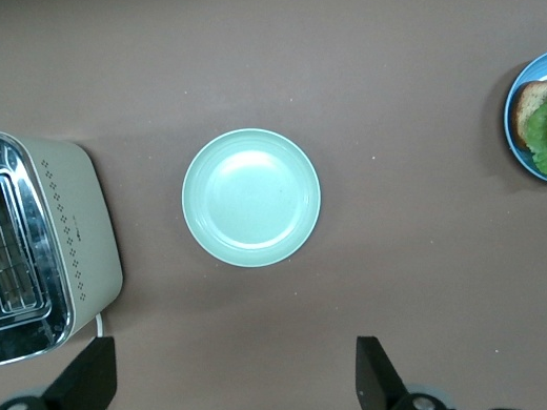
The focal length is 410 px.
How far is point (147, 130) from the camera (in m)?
0.602
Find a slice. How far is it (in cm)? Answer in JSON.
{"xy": [531, 94], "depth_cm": 57.7}
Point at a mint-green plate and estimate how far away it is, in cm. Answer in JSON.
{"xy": [251, 190], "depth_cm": 59.9}
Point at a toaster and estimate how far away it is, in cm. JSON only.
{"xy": [22, 267], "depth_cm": 43.4}
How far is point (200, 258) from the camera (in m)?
0.613
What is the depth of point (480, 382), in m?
0.623
